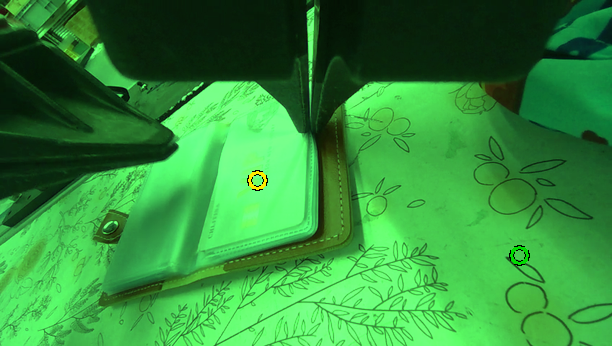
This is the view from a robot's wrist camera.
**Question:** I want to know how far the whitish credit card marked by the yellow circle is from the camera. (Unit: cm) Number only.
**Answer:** 14.5

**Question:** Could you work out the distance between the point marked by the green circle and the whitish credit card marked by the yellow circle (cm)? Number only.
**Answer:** 10.3

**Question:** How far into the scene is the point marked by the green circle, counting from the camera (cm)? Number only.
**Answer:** 8.4

